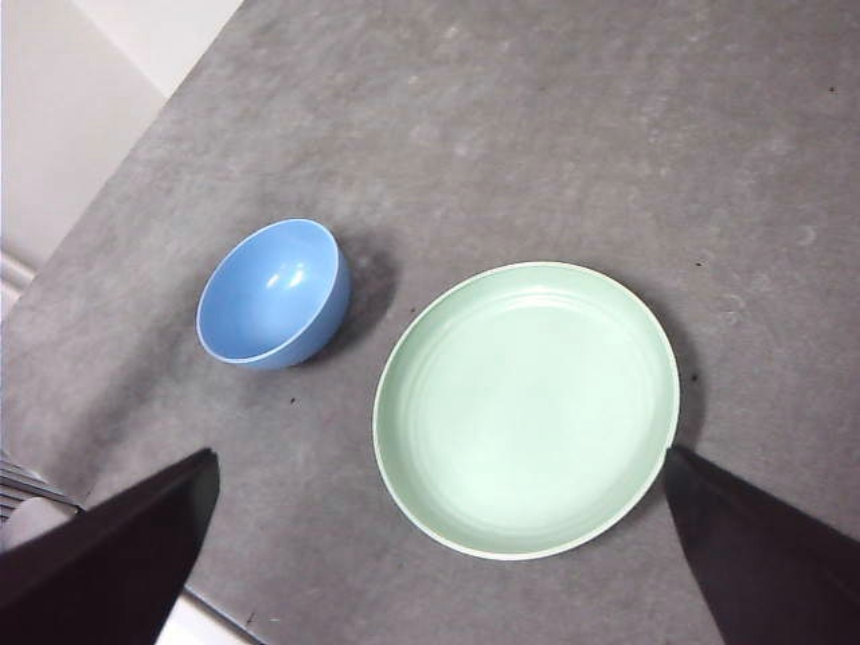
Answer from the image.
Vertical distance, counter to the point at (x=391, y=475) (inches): 0.8
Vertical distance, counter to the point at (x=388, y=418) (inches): 0.8
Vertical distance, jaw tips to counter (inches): 10.0
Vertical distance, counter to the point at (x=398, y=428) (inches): 0.6
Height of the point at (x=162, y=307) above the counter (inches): 0.0
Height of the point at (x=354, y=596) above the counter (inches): 0.0
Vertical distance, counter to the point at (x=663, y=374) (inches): 0.8
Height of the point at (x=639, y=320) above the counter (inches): 0.9
